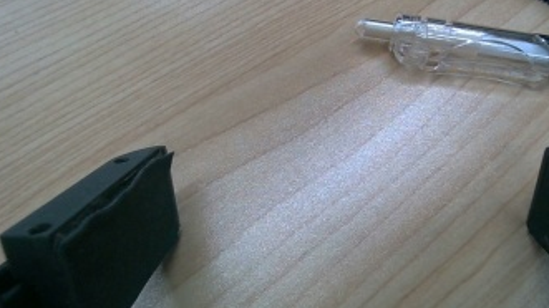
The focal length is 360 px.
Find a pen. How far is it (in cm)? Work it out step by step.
Pixel: (510, 48)
Edge pixels: (516, 81), (523, 34)
Size in pixels = √((523 − 516)² + (81 − 34)²) = 48 px
True size ≈ 1.4 cm
Depth = focal length × true size / size in pixels = 360 × 1.4 / 48 = 10.5 cm
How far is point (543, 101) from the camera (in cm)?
11.3
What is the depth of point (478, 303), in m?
0.090
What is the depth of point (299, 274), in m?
0.092
